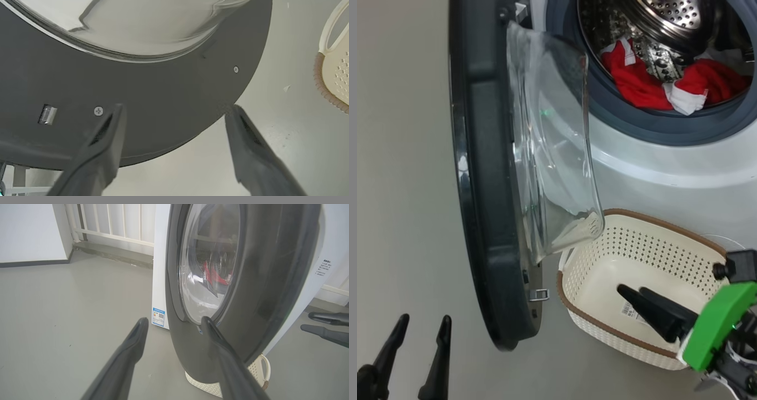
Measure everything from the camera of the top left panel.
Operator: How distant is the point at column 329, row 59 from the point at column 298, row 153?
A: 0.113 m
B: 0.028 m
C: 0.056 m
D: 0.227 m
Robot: D
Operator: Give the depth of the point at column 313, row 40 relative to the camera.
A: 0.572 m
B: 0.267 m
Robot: A
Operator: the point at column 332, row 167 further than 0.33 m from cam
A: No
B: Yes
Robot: B
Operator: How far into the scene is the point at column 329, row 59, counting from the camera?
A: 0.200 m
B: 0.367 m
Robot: B
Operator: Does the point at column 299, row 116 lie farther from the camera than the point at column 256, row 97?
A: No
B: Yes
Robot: A
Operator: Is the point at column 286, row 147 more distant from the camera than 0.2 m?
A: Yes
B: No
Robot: A
